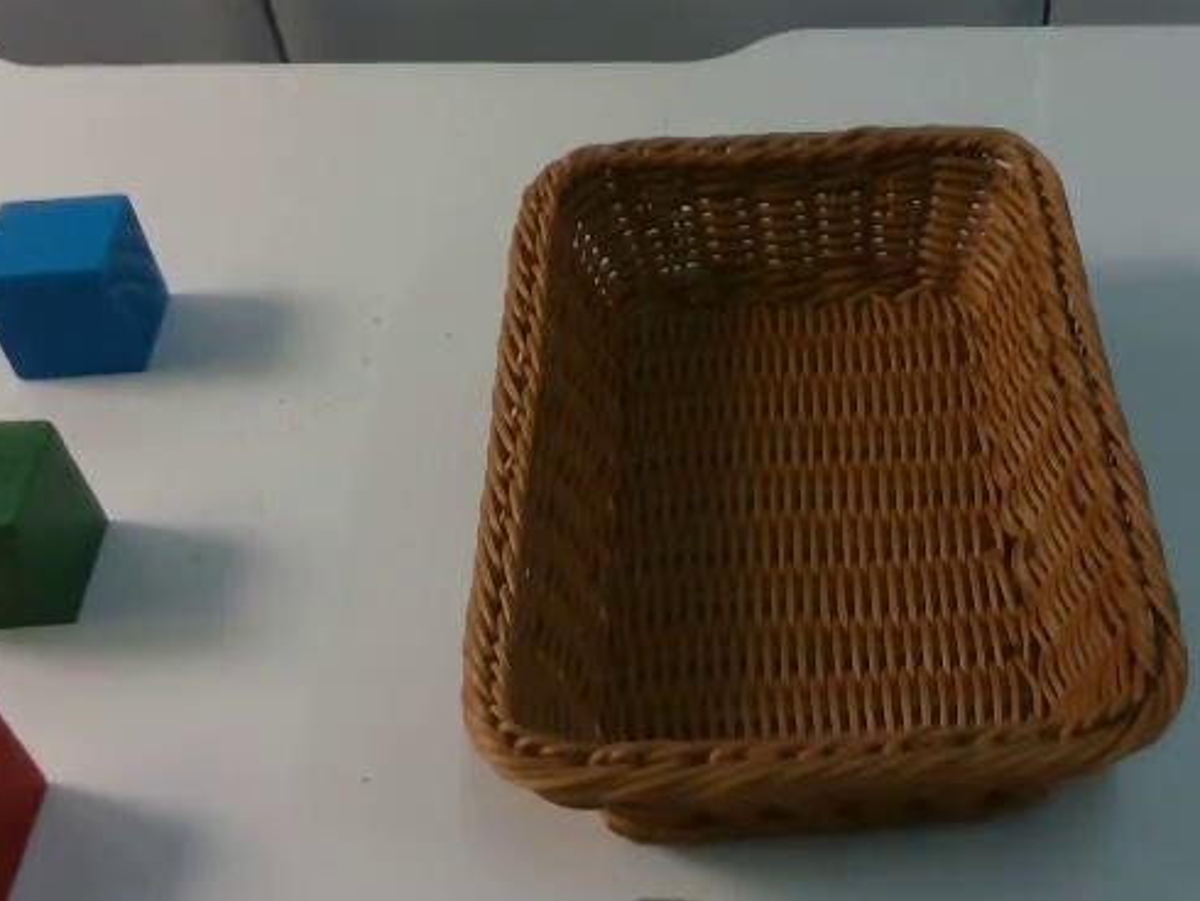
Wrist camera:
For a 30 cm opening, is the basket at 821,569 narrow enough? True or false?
true

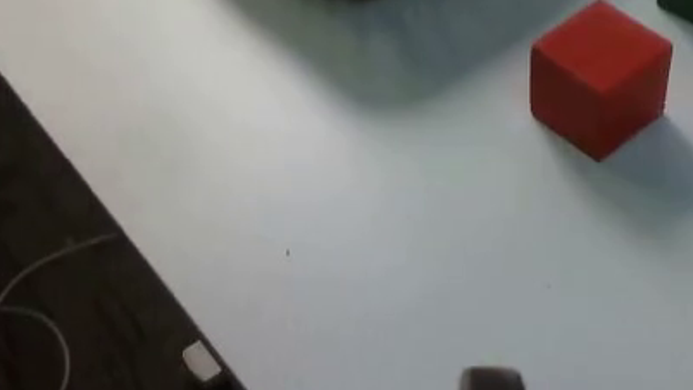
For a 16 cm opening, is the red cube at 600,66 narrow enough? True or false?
true

